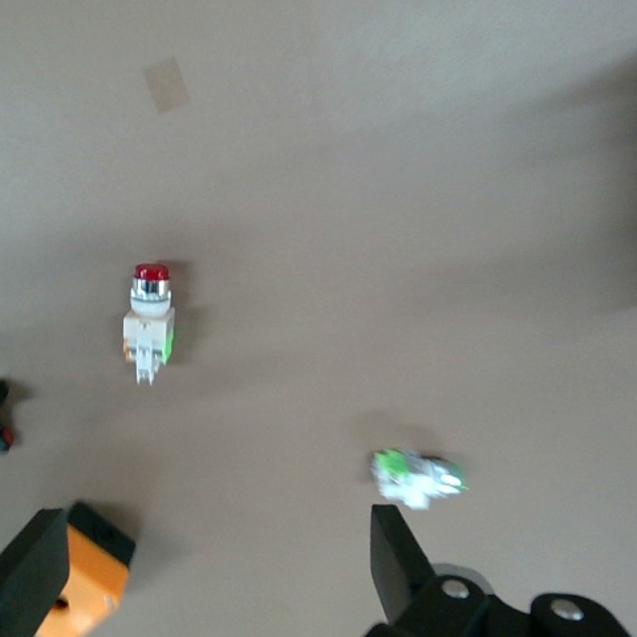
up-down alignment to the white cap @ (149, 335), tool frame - 0.037 metres up.
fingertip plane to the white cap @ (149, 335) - 0.201 metres.
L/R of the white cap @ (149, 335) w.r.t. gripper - Left.
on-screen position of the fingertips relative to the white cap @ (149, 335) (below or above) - Below.
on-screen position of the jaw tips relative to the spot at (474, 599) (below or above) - Above.
